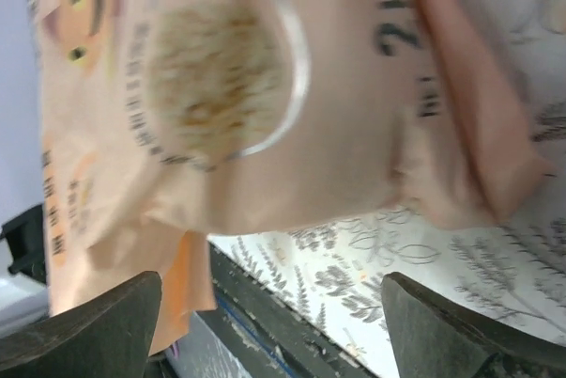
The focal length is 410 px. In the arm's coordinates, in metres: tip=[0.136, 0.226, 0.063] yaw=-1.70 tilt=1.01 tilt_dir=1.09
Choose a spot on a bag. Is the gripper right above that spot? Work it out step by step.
Bag: at (359, 150)
Where the gripper would land: (382, 231)
Error right in the image ≈ 0.021 m (as if seen from straight overhead; perspective puts the point's pixel left of the landing spot)
Error up in the image ≈ 0.054 m
Image right, in the arm's axes = (cos(yaw), sin(yaw)) = (cos(-1.70), sin(-1.70)) = (-0.129, -0.992)
Image up, in the arm's axes = (-sin(yaw), cos(yaw)) = (0.992, -0.129)
Move = error right × image right + error up × image up = 0.021 × (-0.129, -0.992) + 0.054 × (0.992, -0.129) = (0.051, -0.028) m
Target = tip + move = (0.136, 0.226) + (0.051, -0.028) = (0.187, 0.198) m
Length of the move = √(0.051² + (-0.028)²) = 0.058 m
Lined up (within 0.02 m)? 0.058 ≥ 0.02, so no
